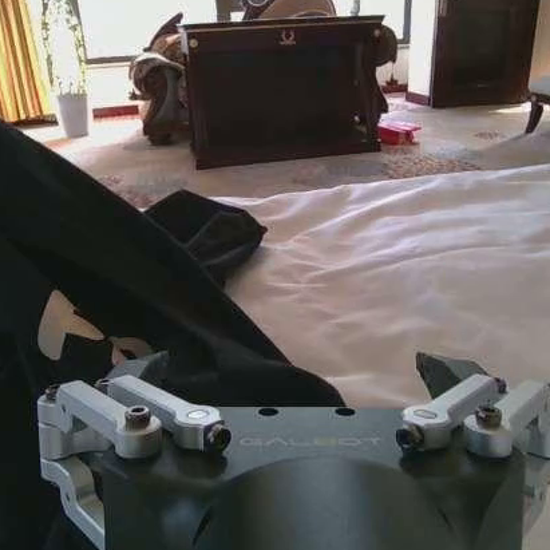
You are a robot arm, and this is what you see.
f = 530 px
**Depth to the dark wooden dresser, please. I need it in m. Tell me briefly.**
The camera is 3.17 meters from the dark wooden dresser.

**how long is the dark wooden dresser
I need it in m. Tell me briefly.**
1.14 meters.

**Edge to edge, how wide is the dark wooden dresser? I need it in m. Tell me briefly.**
About 0.77 meters, judging by the image.

